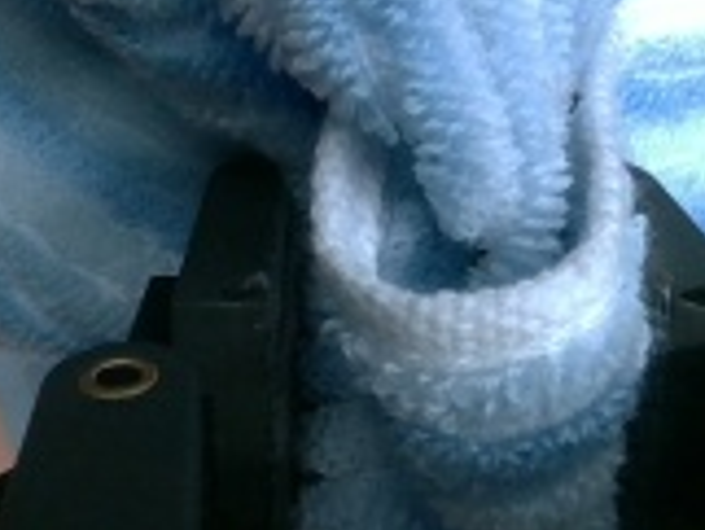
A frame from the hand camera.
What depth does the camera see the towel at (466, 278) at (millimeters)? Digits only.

86

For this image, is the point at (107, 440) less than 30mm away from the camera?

Nope

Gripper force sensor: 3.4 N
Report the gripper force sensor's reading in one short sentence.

The gripper force sensor reads 3.4 N.

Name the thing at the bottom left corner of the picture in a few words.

A black gripper part with a brass-ringed hole.

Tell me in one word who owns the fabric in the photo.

Unknown

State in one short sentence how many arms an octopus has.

An octopus has eight arms.

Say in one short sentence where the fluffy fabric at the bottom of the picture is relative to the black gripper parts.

The fabric is between the black gripper parts.

